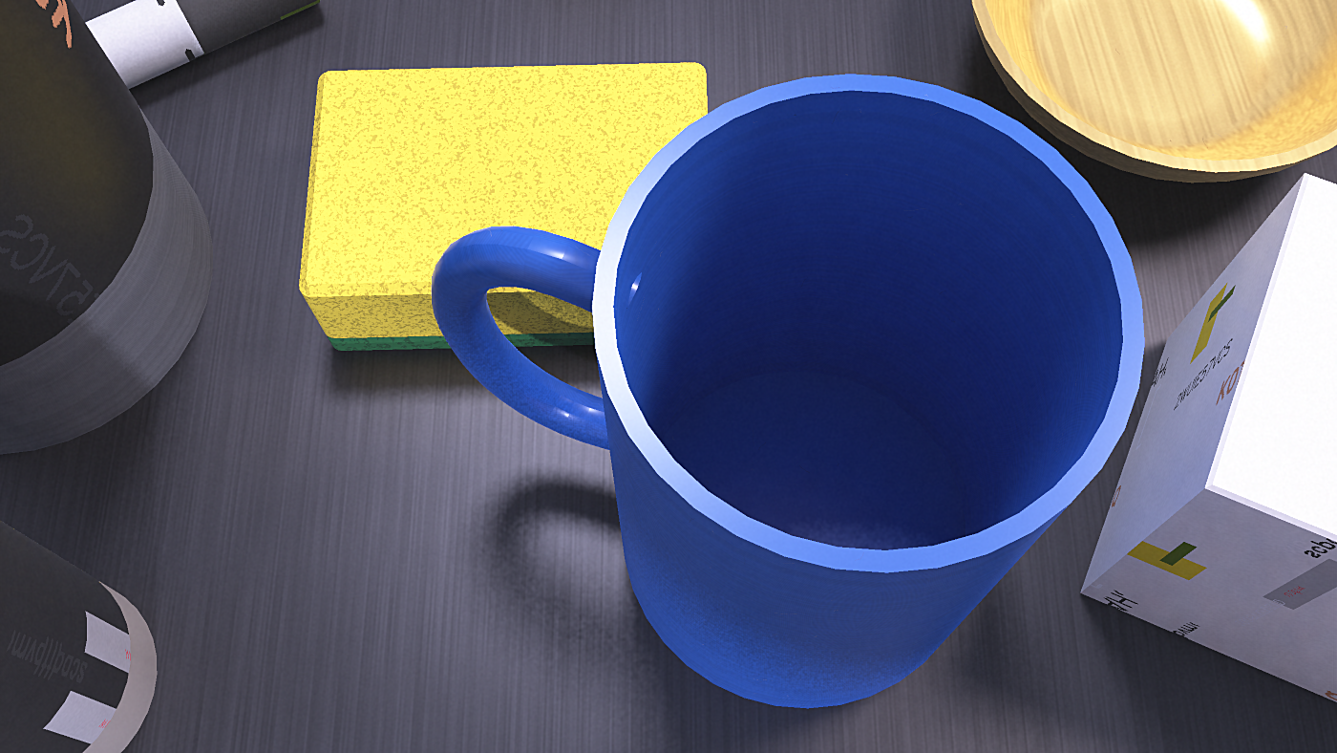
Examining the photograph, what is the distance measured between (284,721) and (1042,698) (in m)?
0.159

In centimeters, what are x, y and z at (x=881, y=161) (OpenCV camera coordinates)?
(3.5, -3.6, 22.0)

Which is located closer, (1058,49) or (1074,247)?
(1074,247)

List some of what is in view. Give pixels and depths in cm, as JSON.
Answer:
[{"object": "battery", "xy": [180, 31], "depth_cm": 32.9}]

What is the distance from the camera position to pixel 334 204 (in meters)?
0.291

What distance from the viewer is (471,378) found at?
1.012ft

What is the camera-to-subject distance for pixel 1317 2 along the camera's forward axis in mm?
331

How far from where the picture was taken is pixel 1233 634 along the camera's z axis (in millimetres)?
270

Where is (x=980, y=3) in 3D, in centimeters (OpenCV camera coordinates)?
(7.3, -8.7, 31.0)

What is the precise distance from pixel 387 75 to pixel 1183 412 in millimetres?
187

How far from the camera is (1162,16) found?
0.342 metres

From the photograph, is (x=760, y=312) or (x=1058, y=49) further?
(x=1058, y=49)

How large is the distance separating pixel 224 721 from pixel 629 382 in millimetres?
120

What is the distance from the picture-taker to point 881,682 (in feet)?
0.869

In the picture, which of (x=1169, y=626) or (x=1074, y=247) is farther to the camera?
(x=1169, y=626)

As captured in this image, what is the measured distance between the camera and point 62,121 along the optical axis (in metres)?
0.243

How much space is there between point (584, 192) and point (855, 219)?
0.075 metres

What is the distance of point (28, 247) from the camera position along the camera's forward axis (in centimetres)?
24.7
